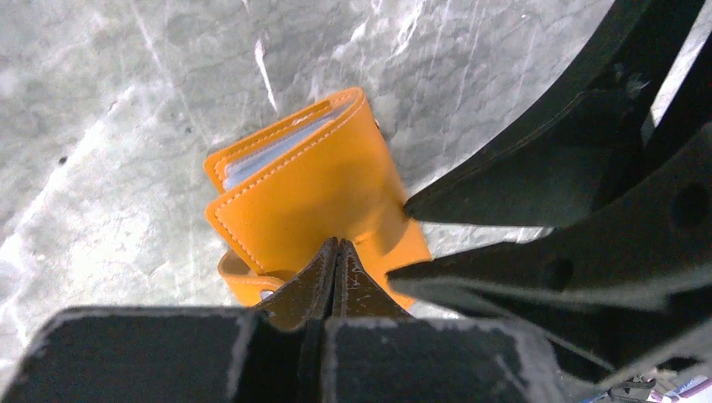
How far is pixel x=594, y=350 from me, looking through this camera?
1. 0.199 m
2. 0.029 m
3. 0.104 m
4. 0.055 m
3
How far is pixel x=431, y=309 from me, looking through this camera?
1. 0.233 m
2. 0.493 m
1
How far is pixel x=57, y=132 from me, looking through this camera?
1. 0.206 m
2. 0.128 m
2
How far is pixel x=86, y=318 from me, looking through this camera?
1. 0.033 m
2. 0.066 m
1
